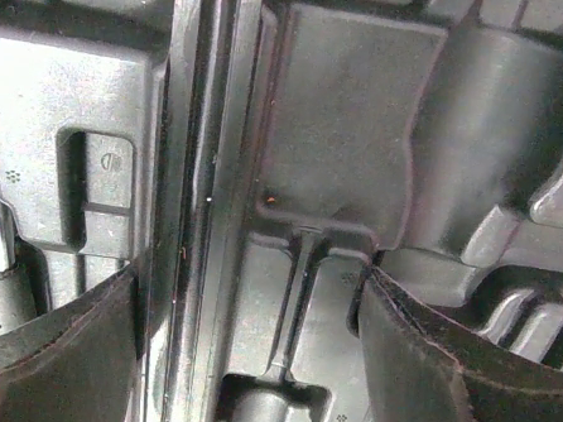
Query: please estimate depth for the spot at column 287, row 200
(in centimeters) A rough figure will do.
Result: 12 centimeters
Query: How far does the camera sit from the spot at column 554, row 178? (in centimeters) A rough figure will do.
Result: 11 centimeters
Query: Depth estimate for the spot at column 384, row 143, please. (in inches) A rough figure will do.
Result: 5 inches
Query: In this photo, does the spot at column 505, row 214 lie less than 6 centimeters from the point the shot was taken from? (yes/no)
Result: No
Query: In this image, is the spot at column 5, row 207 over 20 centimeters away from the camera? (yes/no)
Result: No
